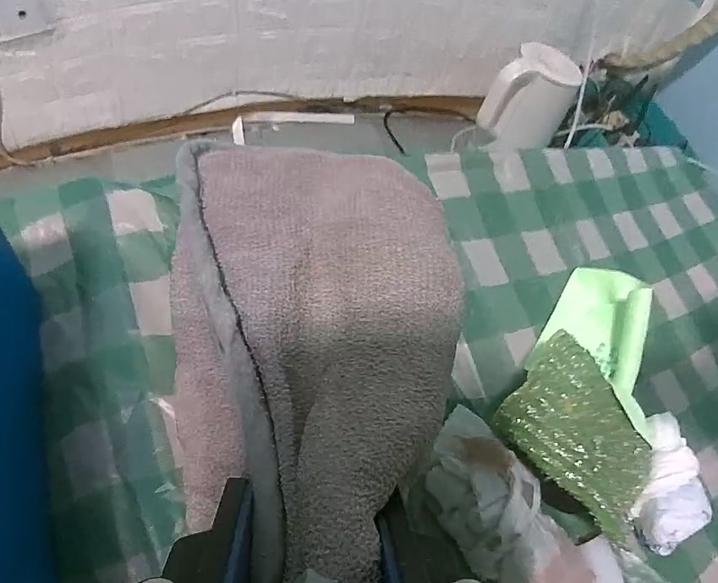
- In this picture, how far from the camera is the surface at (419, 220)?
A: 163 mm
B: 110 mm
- A
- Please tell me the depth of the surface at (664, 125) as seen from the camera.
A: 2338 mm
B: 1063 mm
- B
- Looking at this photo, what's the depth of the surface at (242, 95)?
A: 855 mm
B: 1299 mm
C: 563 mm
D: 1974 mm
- A
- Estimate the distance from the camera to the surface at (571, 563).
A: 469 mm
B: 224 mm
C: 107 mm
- B
